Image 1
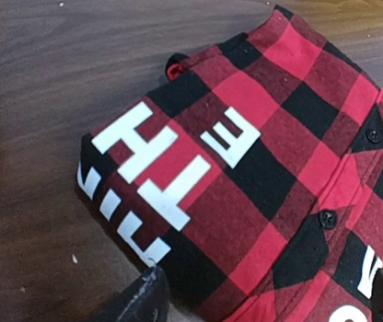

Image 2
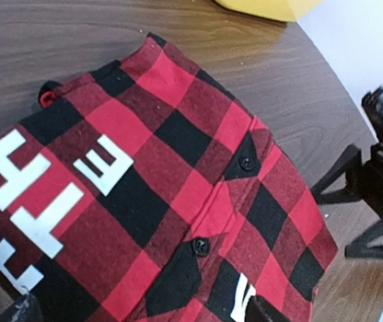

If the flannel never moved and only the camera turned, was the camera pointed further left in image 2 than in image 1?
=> no
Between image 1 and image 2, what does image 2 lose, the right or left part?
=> left
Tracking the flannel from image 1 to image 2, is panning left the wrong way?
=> no
